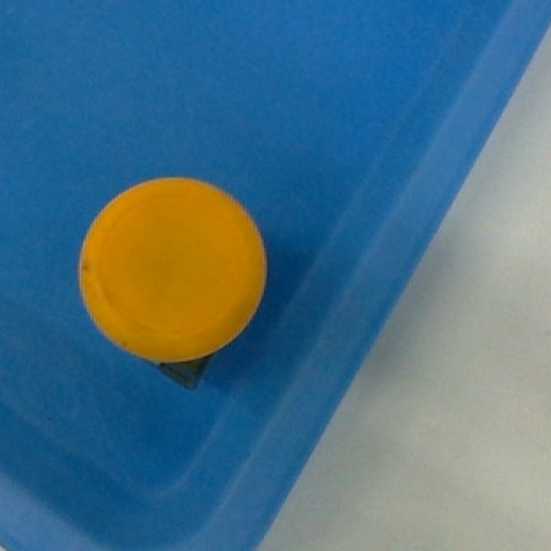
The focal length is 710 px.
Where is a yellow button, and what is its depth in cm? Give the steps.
Position in the image: (174, 264)
Edges: (121, 348), (225, 192)
Span in the image = √((225 - 121)² + (348 - 192)²) = 187 px
True span ≈ 3.9 cm
Distance from the camera = focal length × true span / span in the image = 710 × 3.9 / 187 = 14.8 cm
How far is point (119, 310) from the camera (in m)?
0.143
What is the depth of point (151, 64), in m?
0.245
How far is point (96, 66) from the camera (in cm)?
24.6
